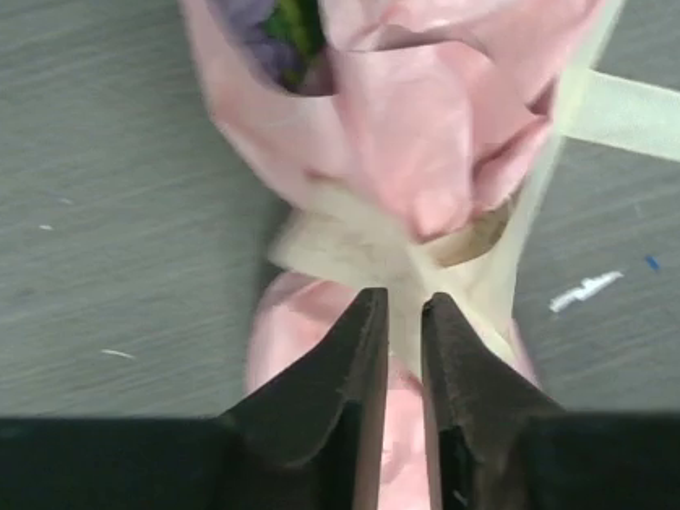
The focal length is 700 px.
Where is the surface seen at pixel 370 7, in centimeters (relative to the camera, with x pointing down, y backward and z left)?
(-6.3, -17.5, -0.8)

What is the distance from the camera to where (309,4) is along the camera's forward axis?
20.3 cm

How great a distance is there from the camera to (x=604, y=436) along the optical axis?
0.109 ft

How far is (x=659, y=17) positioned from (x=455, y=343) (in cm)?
16.6

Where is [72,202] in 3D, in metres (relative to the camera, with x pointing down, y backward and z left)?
(-0.017, -0.236, 0.086)

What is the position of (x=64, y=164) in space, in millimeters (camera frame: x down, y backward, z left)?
(-29, -232, 87)

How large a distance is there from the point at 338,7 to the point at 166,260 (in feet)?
0.362

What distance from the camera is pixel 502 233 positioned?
0.223 m

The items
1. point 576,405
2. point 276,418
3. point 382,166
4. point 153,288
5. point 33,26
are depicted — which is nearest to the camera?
point 276,418

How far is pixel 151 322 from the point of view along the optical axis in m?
0.253

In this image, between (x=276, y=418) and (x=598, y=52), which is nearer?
(x=276, y=418)

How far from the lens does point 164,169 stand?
233 millimetres

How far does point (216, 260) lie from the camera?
24.5cm

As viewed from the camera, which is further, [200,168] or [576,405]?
[576,405]

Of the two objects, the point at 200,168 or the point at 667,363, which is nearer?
the point at 200,168

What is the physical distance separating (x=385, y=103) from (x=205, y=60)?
2.06 inches

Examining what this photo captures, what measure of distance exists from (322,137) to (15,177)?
0.351 feet

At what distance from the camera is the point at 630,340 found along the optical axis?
262 mm

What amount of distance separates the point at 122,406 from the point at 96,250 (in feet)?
0.198

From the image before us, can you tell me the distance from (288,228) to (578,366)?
0.410 feet

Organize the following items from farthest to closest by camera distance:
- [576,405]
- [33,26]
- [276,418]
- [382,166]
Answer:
[576,405] > [33,26] > [382,166] > [276,418]

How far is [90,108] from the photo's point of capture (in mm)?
225

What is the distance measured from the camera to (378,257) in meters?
0.207
